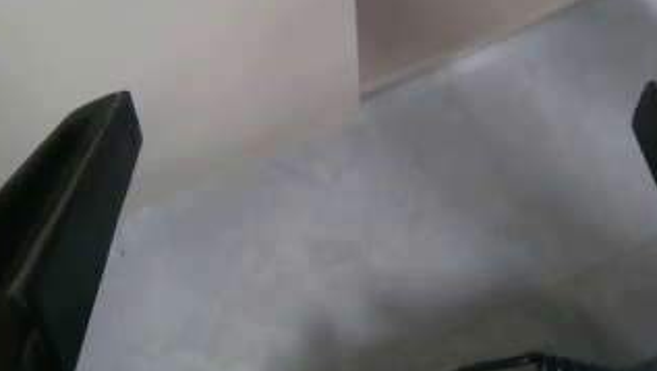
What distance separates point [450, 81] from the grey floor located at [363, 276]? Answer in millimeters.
Between point [450, 81] and the grey floor located at [363, 276], the distance is 243 mm.

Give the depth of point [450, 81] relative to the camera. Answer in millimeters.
Along the camera's viewing axis, point [450, 81] is 769 mm out.

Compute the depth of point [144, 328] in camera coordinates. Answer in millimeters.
The distance between the lens and point [144, 328] is 714 mm.

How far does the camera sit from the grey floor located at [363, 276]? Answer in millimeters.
Seen from the camera, the grey floor located at [363, 276] lies at a depth of 722 mm.

